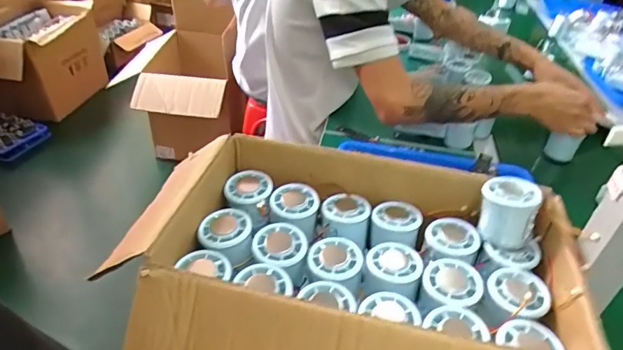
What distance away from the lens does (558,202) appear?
1.556 feet

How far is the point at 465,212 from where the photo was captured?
1.732 ft

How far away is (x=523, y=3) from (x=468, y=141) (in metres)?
1.434

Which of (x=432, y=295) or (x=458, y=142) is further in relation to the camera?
(x=458, y=142)

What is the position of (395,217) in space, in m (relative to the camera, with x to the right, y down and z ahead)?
(0.099, 0.050, 0.519)

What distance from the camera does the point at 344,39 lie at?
760 mm

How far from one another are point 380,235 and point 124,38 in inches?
99.75

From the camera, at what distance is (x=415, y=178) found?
513 millimetres

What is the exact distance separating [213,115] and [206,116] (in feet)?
0.099

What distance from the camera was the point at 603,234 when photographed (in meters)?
0.393

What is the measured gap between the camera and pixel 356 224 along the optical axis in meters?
0.511

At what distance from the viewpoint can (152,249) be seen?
0.388 m

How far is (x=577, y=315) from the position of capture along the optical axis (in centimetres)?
38.6

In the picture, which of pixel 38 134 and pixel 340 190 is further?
pixel 38 134

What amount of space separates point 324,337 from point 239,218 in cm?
18.1

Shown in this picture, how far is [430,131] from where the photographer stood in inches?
34.17

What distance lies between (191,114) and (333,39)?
104.5 centimetres

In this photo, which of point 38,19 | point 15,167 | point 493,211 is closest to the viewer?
point 493,211

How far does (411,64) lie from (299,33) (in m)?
0.476

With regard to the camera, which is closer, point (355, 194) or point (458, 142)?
point (355, 194)

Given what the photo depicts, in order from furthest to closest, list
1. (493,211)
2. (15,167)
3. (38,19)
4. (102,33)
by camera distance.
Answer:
(102,33), (38,19), (15,167), (493,211)

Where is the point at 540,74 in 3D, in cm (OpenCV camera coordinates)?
(51.6, -22.7, 99.3)

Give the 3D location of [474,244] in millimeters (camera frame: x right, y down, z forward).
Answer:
(176, 76, 477)
